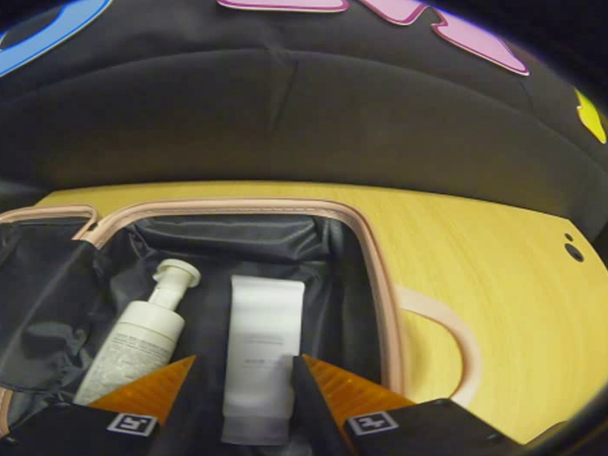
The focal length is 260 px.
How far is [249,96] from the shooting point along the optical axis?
0.272m

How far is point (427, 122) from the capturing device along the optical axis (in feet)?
0.966

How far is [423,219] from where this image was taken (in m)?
0.344

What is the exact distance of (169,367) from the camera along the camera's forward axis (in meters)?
0.101

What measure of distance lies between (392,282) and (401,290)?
0.083m

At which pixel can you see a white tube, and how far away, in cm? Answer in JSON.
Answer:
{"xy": [263, 349], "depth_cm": 14.2}

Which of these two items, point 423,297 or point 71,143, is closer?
point 423,297

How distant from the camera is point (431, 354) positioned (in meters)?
0.176

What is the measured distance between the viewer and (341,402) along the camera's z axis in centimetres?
8.0

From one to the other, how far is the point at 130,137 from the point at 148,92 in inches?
3.85

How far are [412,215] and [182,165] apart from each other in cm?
35.0

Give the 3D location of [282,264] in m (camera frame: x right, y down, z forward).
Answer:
(-0.019, 0.036, 0.225)

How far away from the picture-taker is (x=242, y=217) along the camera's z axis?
22.0cm

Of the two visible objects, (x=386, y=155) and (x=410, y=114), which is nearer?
(x=410, y=114)

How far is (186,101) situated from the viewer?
0.870 ft

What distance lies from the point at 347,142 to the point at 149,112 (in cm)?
26.9

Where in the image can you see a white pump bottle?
[140,333]

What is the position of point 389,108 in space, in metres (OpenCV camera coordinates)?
(0.123, -0.183, 0.285)

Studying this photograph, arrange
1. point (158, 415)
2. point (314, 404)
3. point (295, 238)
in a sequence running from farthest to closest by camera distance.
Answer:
point (295, 238) → point (314, 404) → point (158, 415)
